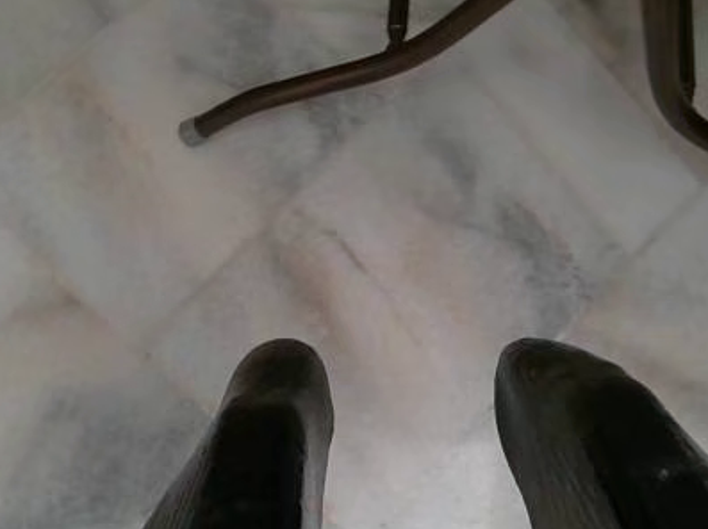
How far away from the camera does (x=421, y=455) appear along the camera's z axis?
0.64 meters

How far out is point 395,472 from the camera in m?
0.64

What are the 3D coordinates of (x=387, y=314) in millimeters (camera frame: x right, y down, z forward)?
(31, 49, 679)

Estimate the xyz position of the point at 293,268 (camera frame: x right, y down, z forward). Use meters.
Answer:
(-0.059, 0.005, 0.689)

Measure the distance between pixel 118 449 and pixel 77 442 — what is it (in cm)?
3.8

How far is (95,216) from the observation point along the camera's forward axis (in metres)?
0.70

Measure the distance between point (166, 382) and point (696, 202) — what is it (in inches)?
21.76

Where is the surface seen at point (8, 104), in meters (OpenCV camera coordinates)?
(-0.354, -0.163, 0.736)

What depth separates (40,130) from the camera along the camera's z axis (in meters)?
0.72

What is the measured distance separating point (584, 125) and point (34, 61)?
1.887 feet

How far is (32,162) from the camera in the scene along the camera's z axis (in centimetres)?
71.2

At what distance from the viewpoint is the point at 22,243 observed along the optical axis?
683 millimetres

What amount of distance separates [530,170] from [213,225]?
0.32 meters

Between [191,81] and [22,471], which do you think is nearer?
[22,471]

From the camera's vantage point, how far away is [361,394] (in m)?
0.66

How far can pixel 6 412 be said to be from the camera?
2.077 feet

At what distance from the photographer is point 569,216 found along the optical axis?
0.72m

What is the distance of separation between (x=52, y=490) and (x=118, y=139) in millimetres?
344

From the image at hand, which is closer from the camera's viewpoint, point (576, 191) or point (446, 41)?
point (446, 41)

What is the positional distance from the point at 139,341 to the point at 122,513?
156 millimetres
